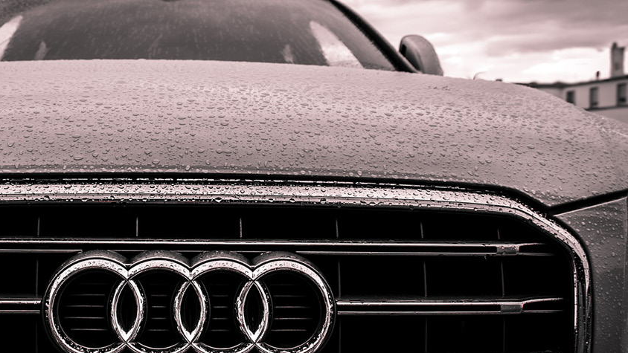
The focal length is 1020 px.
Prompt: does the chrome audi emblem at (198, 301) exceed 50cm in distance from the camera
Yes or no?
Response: Yes.

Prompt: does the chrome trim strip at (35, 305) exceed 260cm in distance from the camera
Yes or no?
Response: No.

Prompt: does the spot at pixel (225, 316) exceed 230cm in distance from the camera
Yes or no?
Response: No.

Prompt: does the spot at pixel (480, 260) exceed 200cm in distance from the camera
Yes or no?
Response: No.

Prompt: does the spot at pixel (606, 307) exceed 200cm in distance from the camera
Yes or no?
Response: No.

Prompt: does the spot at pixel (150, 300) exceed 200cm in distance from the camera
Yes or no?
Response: No.

